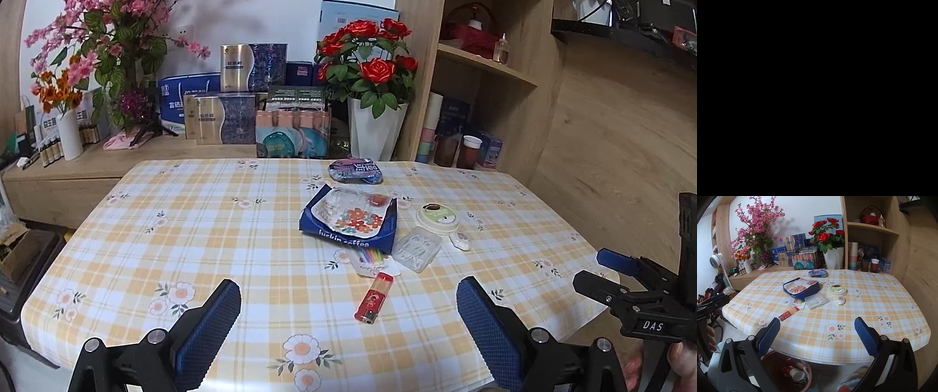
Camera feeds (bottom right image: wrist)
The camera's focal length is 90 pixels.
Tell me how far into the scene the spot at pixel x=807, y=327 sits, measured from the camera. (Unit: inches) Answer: 11.4 inches
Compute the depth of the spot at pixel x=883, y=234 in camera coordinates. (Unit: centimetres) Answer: 59.2 centimetres
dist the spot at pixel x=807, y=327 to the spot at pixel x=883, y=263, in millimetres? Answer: 789 millimetres
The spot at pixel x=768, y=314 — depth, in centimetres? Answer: 34.7 centimetres
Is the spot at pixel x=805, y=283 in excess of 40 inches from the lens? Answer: no
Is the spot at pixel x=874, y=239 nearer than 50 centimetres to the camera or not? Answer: no
